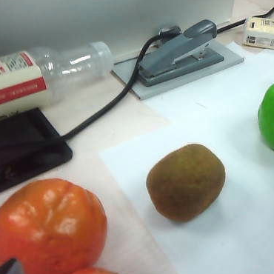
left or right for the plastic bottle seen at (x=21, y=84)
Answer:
left
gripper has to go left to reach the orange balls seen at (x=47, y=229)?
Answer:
yep
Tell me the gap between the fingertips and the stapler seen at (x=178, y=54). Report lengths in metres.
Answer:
0.375 metres
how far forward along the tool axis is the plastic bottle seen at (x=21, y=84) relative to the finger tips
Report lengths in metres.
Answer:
0.264 metres
